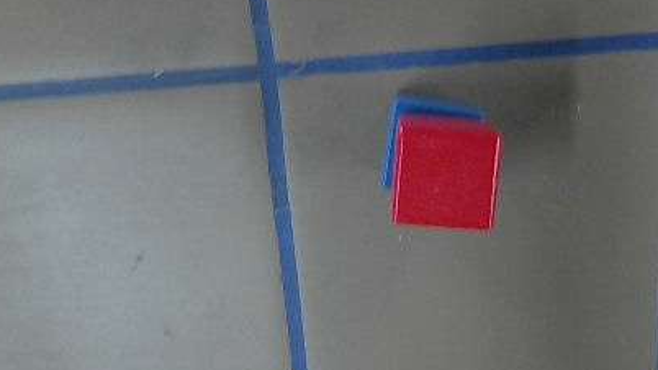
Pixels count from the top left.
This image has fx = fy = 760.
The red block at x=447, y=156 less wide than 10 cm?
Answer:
yes
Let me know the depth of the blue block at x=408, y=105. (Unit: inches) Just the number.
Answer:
15.9
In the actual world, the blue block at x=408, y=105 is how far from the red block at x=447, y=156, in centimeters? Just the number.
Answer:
5.5
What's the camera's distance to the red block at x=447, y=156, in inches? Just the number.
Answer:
14.3
